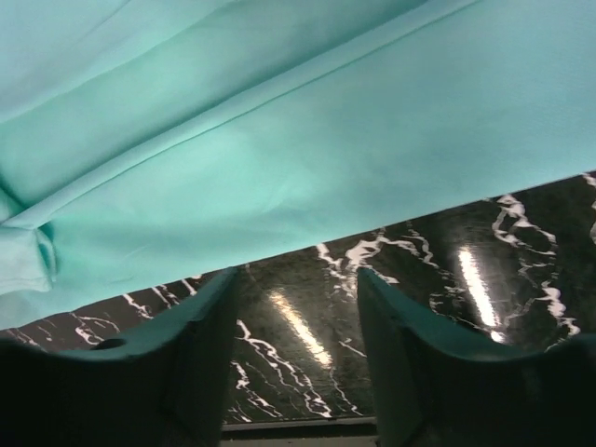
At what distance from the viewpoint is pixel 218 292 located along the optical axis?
0.113 metres

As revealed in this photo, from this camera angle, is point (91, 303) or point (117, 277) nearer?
point (117, 277)

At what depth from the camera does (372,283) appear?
0.404ft

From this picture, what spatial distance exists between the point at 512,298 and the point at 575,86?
13.8 centimetres

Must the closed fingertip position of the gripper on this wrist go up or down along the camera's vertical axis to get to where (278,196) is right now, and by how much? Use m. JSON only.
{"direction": "up", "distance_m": 0.039}

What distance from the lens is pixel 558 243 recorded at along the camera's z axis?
0.209 meters

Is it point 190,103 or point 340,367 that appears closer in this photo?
point 190,103

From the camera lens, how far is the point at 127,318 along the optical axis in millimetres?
341

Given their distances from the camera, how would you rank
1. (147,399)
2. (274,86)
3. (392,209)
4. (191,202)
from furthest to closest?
(191,202) > (392,209) > (274,86) > (147,399)

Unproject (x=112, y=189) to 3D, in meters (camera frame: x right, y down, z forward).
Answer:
(-0.127, -0.026, 0.244)

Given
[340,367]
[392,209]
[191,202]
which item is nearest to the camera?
[392,209]

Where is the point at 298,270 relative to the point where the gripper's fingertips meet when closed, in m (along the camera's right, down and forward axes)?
(-0.001, 0.011, 0.112)

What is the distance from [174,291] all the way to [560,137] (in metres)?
0.282

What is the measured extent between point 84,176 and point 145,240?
5.9 centimetres

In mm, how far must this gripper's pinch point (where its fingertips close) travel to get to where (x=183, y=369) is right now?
74

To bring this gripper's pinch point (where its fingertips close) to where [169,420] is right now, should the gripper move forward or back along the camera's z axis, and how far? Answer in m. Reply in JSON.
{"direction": "back", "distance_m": 0.077}

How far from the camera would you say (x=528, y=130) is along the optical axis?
0.573 feet

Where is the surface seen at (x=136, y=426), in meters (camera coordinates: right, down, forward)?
(-0.028, 0.034, 0.062)

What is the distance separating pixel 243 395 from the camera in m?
0.393

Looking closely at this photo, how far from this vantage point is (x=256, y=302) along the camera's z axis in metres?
0.291

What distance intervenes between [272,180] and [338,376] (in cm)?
21.1

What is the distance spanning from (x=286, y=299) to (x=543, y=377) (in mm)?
247

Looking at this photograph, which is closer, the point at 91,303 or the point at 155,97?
the point at 155,97

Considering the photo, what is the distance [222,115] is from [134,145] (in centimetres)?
6.5

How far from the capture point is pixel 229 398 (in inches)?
15.91

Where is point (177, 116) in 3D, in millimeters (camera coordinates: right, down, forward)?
(-70, -62, 204)

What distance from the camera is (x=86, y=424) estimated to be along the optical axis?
50mm
